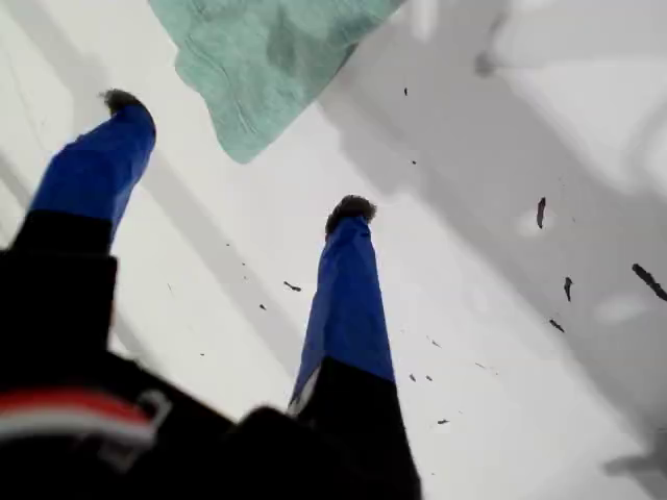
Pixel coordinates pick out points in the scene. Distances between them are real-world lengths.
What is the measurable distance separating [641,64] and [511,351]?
0.12m

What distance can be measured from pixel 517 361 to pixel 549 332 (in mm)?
22

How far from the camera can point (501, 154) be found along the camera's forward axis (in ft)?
0.59

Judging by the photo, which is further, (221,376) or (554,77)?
(221,376)

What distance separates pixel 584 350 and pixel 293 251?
0.14m

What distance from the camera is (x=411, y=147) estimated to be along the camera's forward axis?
0.20 m

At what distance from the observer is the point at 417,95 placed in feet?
0.61

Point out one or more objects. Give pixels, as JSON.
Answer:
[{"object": "tshirt", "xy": [262, 63]}]

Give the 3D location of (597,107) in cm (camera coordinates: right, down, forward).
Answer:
(8.2, -4.4, 15.8)

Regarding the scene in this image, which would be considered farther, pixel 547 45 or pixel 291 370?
pixel 291 370

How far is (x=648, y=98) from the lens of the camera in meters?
0.15

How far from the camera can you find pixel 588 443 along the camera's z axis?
22.1 cm

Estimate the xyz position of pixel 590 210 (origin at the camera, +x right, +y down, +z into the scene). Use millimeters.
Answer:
(88, -13, 174)

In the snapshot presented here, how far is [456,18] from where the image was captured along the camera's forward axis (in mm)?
166

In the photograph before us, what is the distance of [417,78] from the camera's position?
182 millimetres

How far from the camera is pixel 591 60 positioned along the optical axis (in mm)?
153

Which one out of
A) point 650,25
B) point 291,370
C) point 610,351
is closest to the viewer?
point 650,25

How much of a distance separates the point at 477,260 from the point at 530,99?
2.60 inches
